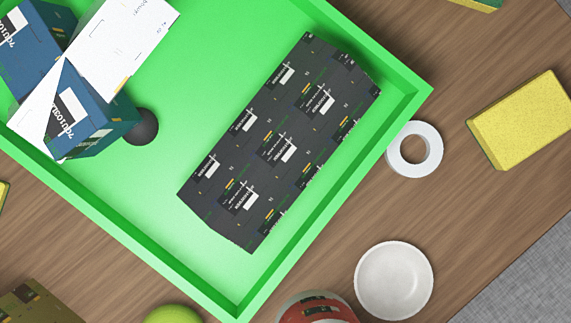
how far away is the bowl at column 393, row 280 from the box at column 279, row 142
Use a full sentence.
The bowl at column 393, row 280 lies at a distance from the box at column 279, row 142 of about 21.1 cm.

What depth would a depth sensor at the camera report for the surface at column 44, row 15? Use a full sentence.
The surface at column 44, row 15 appears at a camera distance of 77.8 cm.

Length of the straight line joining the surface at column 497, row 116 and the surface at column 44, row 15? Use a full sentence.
Going straight from the surface at column 497, row 116 to the surface at column 44, row 15 covers 44.9 cm.

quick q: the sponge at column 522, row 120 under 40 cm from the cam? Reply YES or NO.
NO

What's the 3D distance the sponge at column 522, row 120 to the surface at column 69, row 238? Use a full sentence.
The Euclidean distance from the sponge at column 522, row 120 to the surface at column 69, row 238 measures 47.7 cm.

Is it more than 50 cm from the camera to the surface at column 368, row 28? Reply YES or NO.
YES

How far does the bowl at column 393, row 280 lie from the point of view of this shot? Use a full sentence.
The bowl at column 393, row 280 appears at a camera distance of 89.4 cm.

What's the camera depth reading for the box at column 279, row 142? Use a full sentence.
Looking through the camera, the box at column 279, row 142 is about 79.2 cm away.

